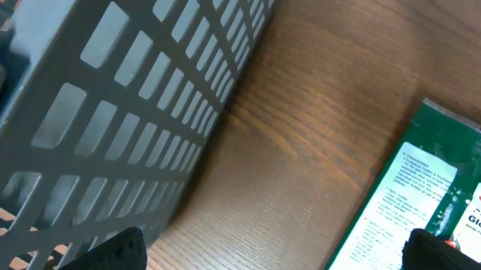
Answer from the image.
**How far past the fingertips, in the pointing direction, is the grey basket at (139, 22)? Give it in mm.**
91 mm forward.

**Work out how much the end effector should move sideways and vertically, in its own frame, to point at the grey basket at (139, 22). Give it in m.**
Go 0.063 m to the left and 0.051 m up.

